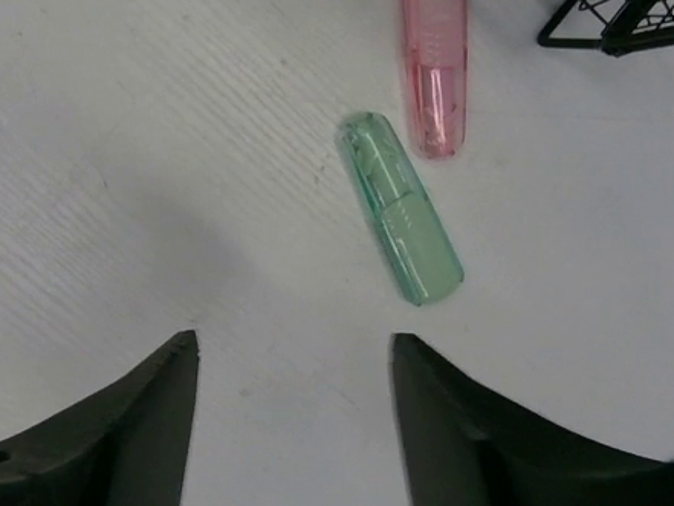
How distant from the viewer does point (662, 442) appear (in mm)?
327

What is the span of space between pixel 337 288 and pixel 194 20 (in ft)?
0.40

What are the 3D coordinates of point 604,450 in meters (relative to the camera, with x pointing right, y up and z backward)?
(0.035, -0.026, -0.080)

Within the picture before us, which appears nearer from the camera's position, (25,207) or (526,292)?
(25,207)

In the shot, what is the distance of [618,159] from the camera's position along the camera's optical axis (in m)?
0.28

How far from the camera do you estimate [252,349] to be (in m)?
0.25

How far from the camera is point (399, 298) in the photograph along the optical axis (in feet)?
0.88

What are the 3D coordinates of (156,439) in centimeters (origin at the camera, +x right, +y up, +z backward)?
(-3.2, -3.3, -10.5)

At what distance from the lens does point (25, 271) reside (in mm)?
221

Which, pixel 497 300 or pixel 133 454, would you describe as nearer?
pixel 133 454

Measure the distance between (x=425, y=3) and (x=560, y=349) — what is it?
0.17m

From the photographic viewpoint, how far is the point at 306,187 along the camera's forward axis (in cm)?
24.5

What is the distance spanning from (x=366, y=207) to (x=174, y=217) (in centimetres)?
7.9

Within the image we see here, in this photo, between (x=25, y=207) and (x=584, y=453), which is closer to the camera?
(x=584, y=453)

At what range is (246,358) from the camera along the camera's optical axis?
253mm

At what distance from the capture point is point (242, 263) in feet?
0.80

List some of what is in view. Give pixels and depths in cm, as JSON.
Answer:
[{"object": "green translucent case", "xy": [401, 207], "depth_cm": 24.8}, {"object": "pink translucent case", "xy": [431, 45], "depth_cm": 23.7}]

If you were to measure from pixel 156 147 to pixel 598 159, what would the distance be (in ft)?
0.64
